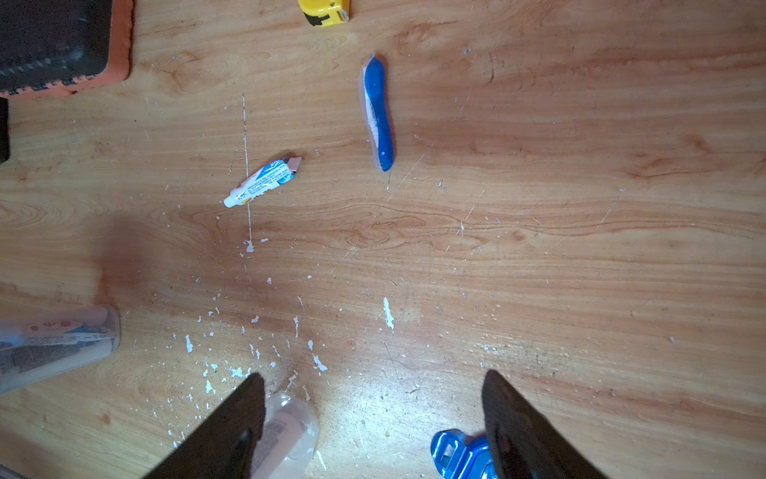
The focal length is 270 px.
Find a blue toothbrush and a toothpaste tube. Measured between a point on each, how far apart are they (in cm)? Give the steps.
Blue toothbrush: pixel (377, 112), depth ~ 26.2 cm
Toothpaste tube: pixel (263, 183), depth ~ 29.0 cm
Gap across the image ~ 13.6 cm
Depth gap = 29.0 - 26.2 = 2.8 cm
Straight-line distance = sqrt(gap across the image**2 + depth gap**2) = sqrt(13.6**2 + 2.8**2) = 13.9 cm
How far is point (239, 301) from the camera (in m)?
0.31
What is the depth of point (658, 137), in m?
0.21
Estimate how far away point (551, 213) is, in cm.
22.7
